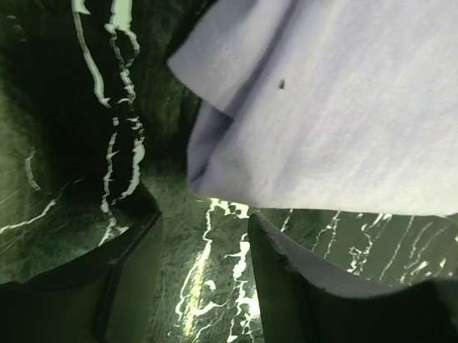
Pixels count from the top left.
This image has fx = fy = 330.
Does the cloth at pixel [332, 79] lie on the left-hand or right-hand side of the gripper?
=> right
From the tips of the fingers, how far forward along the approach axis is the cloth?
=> 1.1 inches
